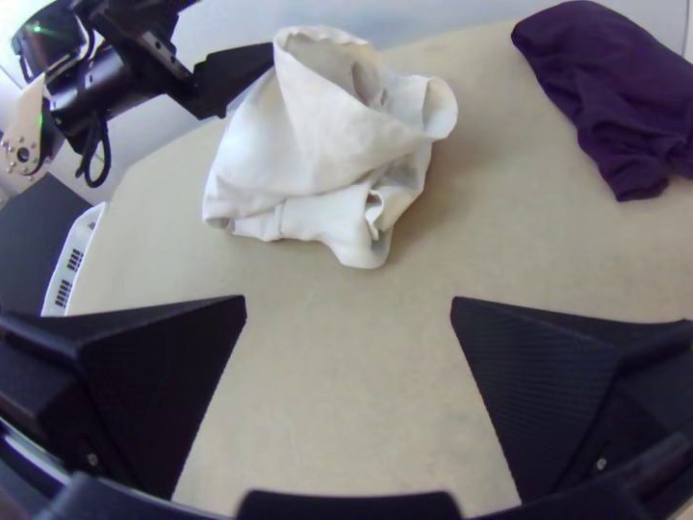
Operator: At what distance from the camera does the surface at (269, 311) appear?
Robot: Roughly 329mm.
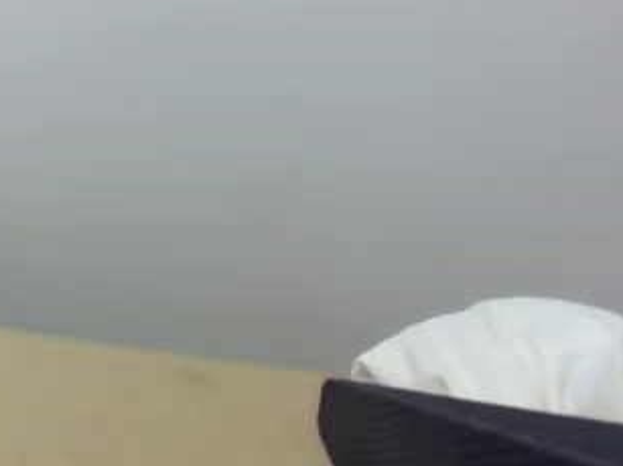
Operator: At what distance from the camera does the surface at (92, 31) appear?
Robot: Roughly 628mm.
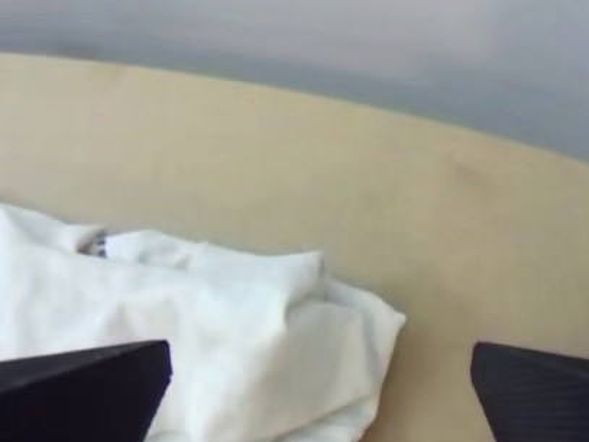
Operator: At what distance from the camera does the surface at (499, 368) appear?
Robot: Roughly 91mm.
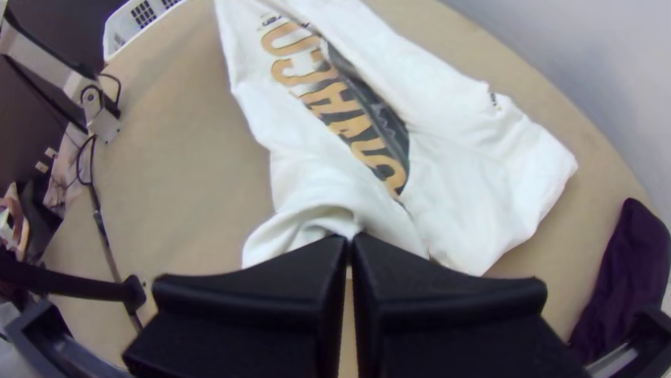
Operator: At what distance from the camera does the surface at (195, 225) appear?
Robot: Roughly 342mm.
